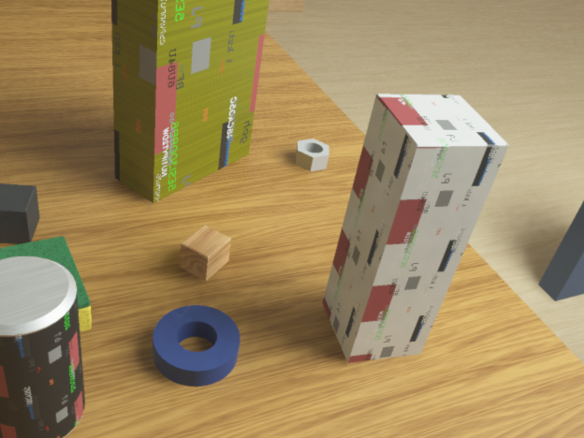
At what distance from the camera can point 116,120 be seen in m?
0.631

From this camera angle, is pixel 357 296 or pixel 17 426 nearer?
pixel 17 426

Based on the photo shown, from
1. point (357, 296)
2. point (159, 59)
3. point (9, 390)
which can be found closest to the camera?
point (9, 390)

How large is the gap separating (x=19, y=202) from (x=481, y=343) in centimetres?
43.7

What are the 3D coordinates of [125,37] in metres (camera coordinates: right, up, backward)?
(-0.152, 0.166, -0.570)

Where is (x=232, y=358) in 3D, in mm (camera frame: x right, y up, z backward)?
(-46, -110, -486)

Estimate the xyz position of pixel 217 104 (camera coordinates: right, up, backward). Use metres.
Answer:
(-0.079, 0.122, -0.659)

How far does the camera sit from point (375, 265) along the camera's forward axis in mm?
460

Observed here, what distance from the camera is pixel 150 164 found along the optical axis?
2.057ft

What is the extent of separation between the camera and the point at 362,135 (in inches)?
33.19

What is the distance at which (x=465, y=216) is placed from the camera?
1.468ft

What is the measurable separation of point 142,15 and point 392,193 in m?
0.281

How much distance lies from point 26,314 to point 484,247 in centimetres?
179.8

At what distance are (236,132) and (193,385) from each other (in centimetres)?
32.7

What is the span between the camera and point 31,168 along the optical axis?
668 mm

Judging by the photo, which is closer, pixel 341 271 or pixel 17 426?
pixel 17 426

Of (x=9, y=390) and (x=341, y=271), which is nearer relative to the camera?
(x=9, y=390)

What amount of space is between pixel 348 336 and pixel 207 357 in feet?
0.390

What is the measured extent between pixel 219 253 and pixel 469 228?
0.230 metres

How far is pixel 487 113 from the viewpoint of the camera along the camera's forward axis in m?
2.788

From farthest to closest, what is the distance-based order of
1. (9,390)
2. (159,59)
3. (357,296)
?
(159,59), (357,296), (9,390)

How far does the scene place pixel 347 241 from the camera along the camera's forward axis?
1.670 ft

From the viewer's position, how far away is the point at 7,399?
381mm
